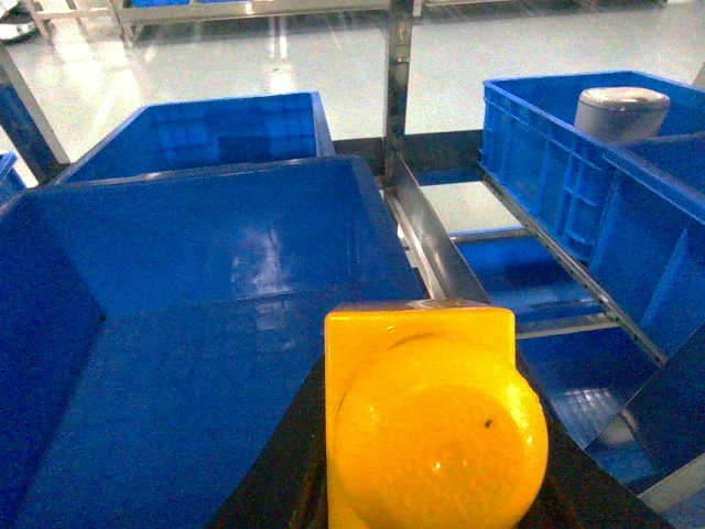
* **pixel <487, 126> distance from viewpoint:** 88.0 centimetres
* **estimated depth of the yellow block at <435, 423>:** 5.9 centimetres
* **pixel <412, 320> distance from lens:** 7.0 centimetres
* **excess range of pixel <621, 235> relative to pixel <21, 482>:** 14.7 centimetres
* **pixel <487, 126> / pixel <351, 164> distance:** 52.2 centimetres
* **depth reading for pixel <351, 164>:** 46.5 centimetres
